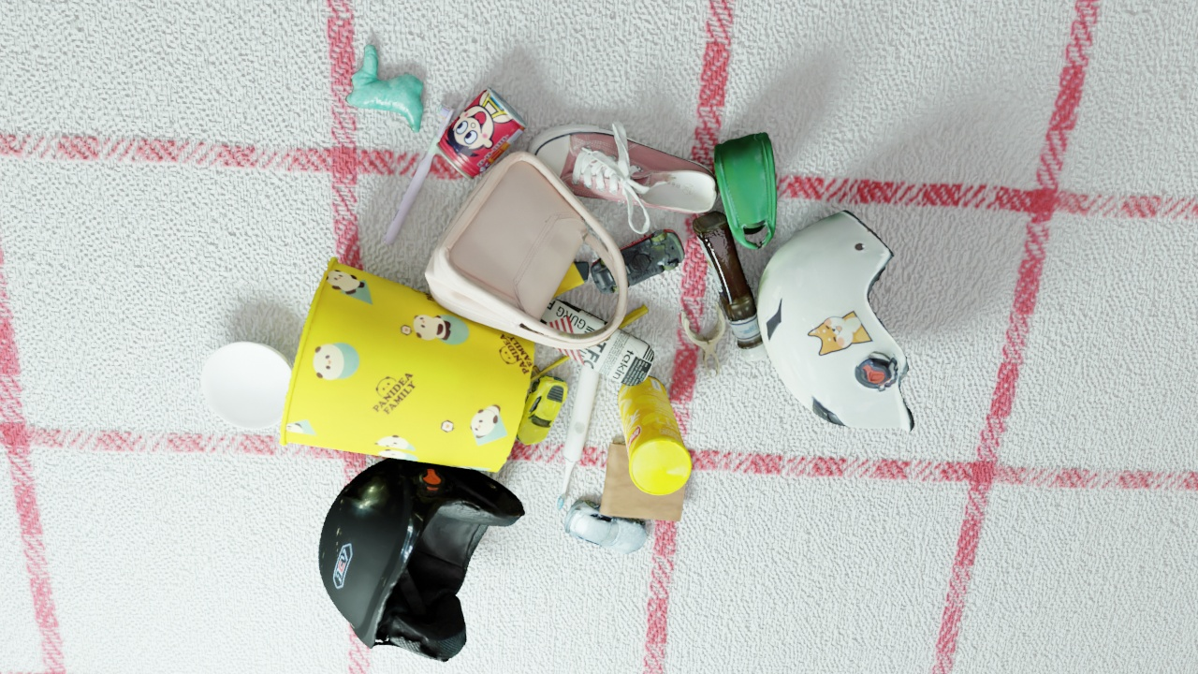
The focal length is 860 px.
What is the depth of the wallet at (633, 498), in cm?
118.5
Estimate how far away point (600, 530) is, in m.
1.191
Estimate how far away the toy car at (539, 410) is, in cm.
114.5
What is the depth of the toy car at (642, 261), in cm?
108.4
